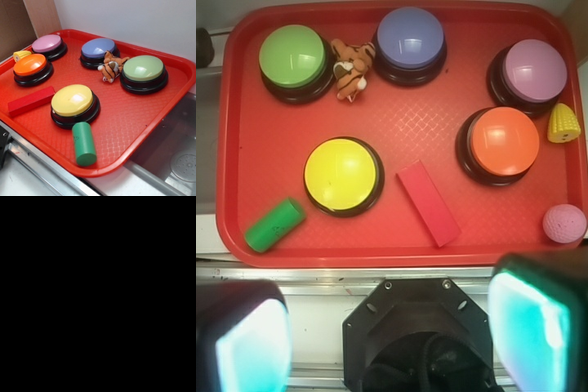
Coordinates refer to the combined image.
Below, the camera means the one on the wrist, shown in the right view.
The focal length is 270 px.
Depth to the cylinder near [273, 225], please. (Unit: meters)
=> about 0.275 m
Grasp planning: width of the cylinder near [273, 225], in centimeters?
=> about 3.0 cm
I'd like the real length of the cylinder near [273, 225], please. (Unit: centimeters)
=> about 6.6 cm
